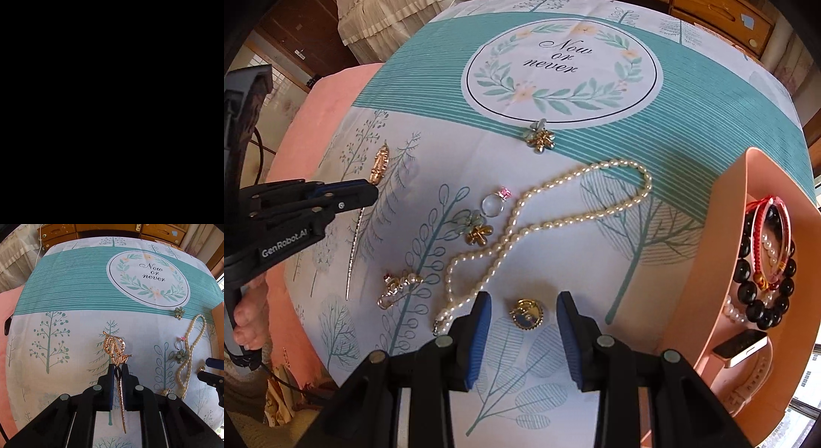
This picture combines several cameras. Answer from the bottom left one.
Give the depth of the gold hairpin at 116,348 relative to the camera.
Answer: 12.7 centimeters
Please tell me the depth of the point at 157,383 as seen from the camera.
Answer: 13.7 centimeters
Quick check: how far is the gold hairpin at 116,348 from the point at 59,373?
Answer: 9.6 centimeters
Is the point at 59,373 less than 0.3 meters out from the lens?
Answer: yes
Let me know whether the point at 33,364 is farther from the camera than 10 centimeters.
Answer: yes
